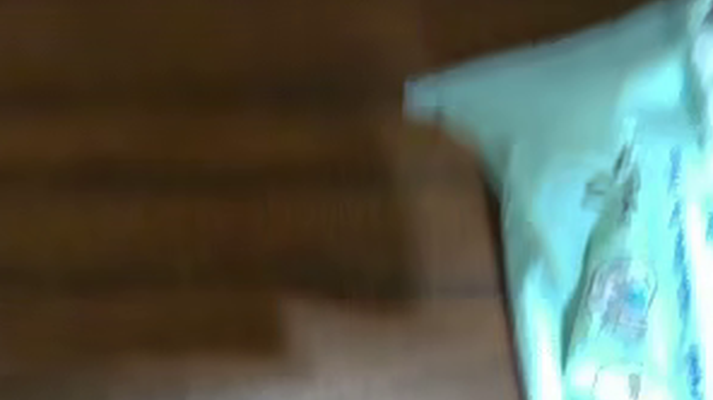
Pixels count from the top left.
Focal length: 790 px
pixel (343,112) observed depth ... 11.4 cm
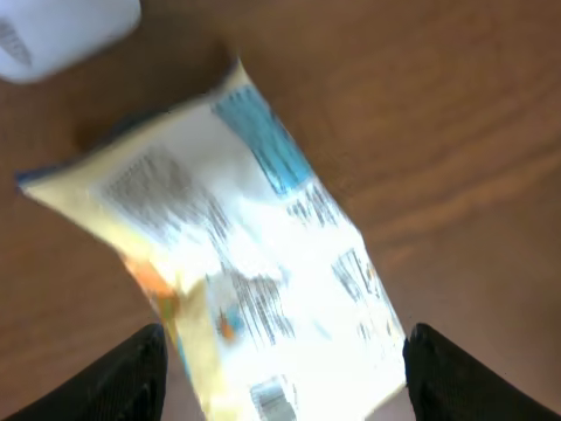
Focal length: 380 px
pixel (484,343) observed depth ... 24.6 cm
